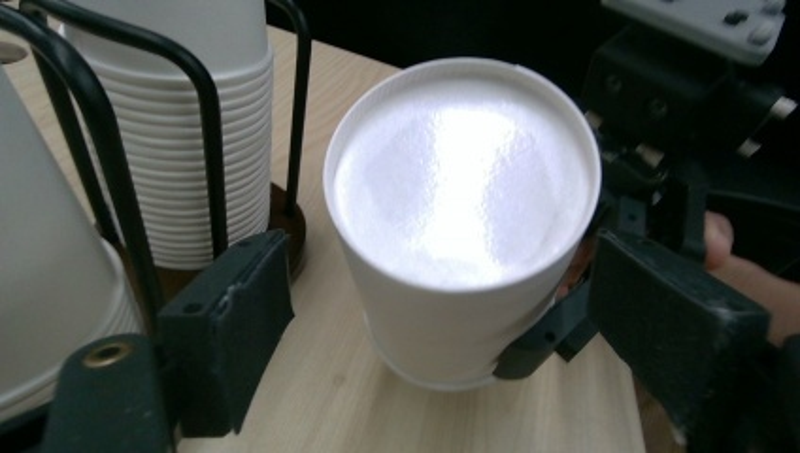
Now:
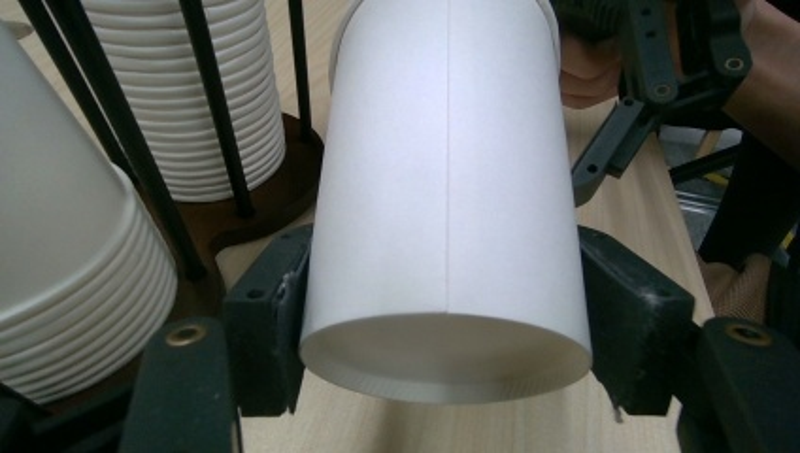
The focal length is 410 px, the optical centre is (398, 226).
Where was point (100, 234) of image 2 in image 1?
[88, 324]
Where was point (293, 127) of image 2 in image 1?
[279, 199]
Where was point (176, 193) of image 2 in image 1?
[159, 260]
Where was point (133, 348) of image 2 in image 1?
hidden
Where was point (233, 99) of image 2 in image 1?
[230, 184]
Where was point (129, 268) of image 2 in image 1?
hidden
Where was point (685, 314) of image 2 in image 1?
on the gripper
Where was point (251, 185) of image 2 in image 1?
hidden
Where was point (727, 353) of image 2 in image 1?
on the gripper
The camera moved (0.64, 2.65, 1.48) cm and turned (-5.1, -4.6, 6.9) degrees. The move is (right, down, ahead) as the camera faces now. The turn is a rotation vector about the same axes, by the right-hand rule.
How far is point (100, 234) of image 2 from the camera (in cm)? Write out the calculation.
Same point in image 1: (88, 324)
Lens distortion: small
With the camera's turn undone = (88, 324) rotated by (5.1, 4.6, -6.9) degrees = (153, 314)
Shift in y = 314 - 234 = 80 px
Pixels from centre = 314 - 226 = 88 px
Depth = (focal length · move down - pixels from centre · move ahead) / shift = (410 · 2.65 - 88 · 1.48) / 80 = (1086.5 - 130.24) / 80 = 956.26 / 80 = 12.0 cm
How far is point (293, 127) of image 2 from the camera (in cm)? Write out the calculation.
Same point in image 1: (279, 199)
Lens distortion: small
With the camera's turn undone = (279, 199) rotated by (5.1, 4.6, -6.9) degrees = (309, 175)
Shift in y = 175 - 127 = 48 px
Pixels from centre = 175 - 226 = -51 px
Depth = (focal length · move down - pixels from centre · move ahead) / shift = (410 · 2.65 - (-51) · 1.48) / 48 = (1086.5 - (-75.48)) / 48 = 1161.98 / 48 = 24.2 cm
